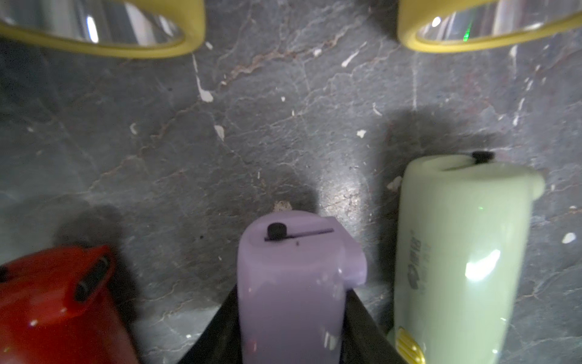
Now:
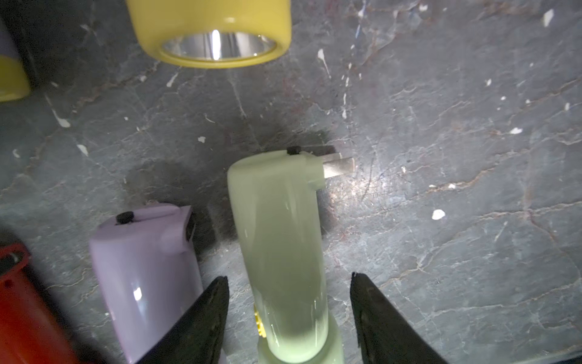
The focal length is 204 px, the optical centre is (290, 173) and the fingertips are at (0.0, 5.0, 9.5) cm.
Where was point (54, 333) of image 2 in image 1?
[131, 360]
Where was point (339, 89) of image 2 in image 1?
[519, 92]
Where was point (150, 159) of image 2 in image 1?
[296, 152]
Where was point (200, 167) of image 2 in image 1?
[349, 166]
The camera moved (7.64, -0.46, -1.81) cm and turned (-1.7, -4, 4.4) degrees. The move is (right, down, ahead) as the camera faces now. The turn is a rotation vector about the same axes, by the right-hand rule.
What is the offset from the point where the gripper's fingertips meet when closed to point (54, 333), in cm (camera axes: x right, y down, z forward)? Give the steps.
Same point in image 1: (131, 360)
Lens distortion: small
With the camera's turn undone = (131, 360) rotated by (1.7, 4, -4.4) degrees = (170, 351)
Parallax in x = 170 - 54 = 116 px
Pixels from centre = 170 - 290 = -120 px
Depth = (focal length * move right - pixels from centre * move ahead) / parallax = (204 * 7.64 - (-120) * (-1.81)) / 116 = (1558.56 - 217.2) / 116 = 1341.36 / 116 = 11.6 cm
Right of the camera ≈ -13.5 cm
Down from the camera ≈ 8.6 cm
Offset = (right, down, depth) - fingertips = (-13.5, 8.6, 11.6) - (0.0, 5.0, 9.5) = (-13.5, 3.6, 2.1) cm
Between the fingers? no
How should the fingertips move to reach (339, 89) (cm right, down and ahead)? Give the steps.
Same point in image 1: (519, 92)
Lens distortion: small
With the camera's turn undone = (519, 92) rotated by (1.7, 4, -4.4) degrees = (550, 58)
Parallax in x = 550 - 339 = 211 px
Pixels from centre = 550 - 290 = 260 px
Depth = (focal length * move right - pixels from centre * move ahead) / parallax = (204 * 7.64 - 260 * (-1.81)) / 211 = (1558.56 - (-470.6)) / 211 = 2029.16 / 211 = 9.6 cm
Right of the camera ≈ 2.3 cm
Down from the camera ≈ -3.7 cm
Offset = (right, down, depth) - fingertips = (2.3, -3.7, 9.6) - (0.0, 5.0, 9.5) = (2.3, -8.7, 0.1) cm
Between the fingers? no
